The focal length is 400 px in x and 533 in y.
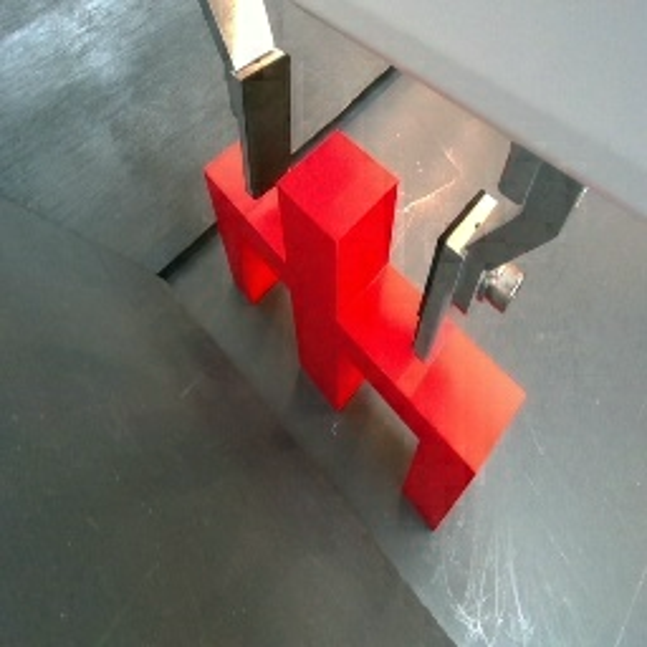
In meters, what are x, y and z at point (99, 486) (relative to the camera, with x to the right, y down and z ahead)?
(-0.065, 0.036, 0.118)

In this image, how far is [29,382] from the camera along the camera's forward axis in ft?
0.424

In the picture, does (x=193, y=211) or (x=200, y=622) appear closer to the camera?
(x=200, y=622)

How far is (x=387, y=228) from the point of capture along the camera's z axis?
0.483ft

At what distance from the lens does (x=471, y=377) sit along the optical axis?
140 millimetres

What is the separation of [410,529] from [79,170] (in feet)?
0.745

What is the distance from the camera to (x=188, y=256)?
0.256 m

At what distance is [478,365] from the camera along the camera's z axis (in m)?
0.142

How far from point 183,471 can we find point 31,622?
0.058 m

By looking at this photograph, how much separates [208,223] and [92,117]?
7.7 centimetres

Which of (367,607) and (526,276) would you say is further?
(526,276)

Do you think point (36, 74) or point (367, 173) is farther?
point (36, 74)

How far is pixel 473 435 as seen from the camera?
0.132 meters

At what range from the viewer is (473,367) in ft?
0.465

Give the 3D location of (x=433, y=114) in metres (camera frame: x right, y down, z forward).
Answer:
(0.091, -0.123, 0.305)

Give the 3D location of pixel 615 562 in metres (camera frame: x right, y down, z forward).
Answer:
(0.133, 0.079, 0.174)

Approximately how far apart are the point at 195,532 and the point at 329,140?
11.1 cm

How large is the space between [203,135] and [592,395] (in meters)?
0.252

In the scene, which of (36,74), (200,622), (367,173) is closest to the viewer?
(200,622)

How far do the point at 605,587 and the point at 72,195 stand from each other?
301mm

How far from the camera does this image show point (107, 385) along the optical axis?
149 millimetres

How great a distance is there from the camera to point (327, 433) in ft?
0.670

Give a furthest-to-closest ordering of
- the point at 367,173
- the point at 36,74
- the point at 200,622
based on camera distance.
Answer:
the point at 36,74, the point at 367,173, the point at 200,622
